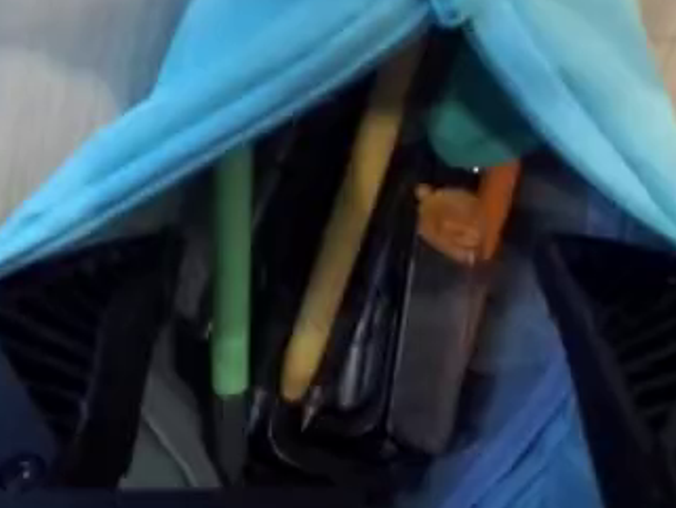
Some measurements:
* **3D distance between the point at x=329, y=66 and the point at x=146, y=165 (cm):** 4.4
* **camera depth of the point at x=13, y=91 (cm):** 22.3
* **the point at x=146, y=165 depth value (cm):** 16.1
* **the point at x=413, y=211 camera range (cm):** 21.5
* **the point at x=329, y=66 depth estimate (cm):** 15.9
* **depth of the point at x=266, y=422 (cm):** 22.6
* **the point at x=371, y=13 depth value (cm):** 15.9
* **point-to-point distance the point at x=413, y=211–the point at x=13, y=91 (cm):** 12.0
